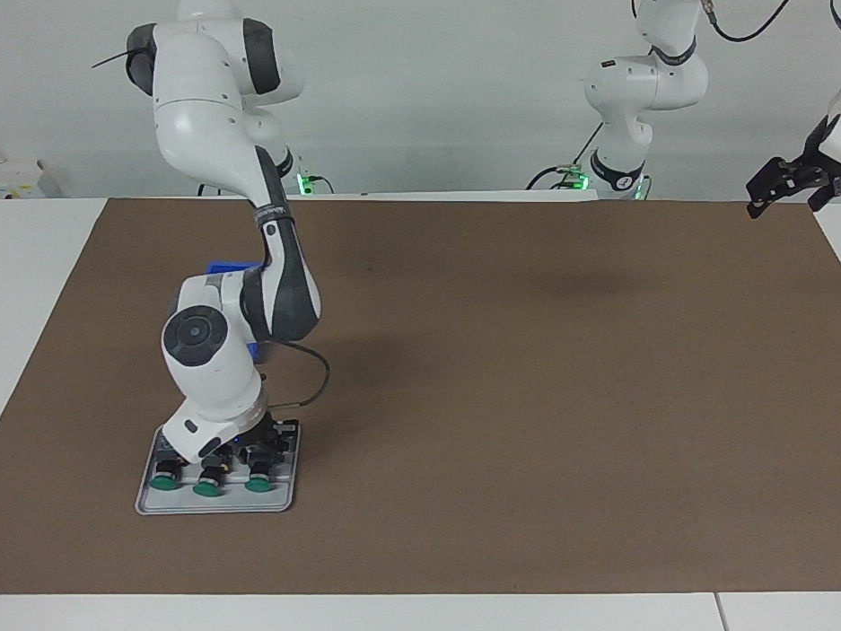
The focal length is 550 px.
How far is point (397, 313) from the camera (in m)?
1.060
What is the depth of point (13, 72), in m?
1.610
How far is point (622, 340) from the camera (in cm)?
103.0
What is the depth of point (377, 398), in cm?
95.8
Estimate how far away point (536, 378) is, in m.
0.988
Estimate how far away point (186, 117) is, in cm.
67.8
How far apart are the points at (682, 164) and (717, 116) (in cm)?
20.7
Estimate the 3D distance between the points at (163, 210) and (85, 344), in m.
0.350
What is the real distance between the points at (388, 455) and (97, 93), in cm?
152.1
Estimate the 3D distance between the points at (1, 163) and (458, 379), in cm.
183.3
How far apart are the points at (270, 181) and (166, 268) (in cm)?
53.6
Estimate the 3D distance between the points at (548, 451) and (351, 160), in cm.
135.6
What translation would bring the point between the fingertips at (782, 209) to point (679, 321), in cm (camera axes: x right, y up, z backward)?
-1.9, -16.4, -28.6
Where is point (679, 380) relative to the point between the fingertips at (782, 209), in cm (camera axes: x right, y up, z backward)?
-5.0, -26.6, -21.2
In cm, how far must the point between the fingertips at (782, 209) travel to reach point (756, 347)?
35.2
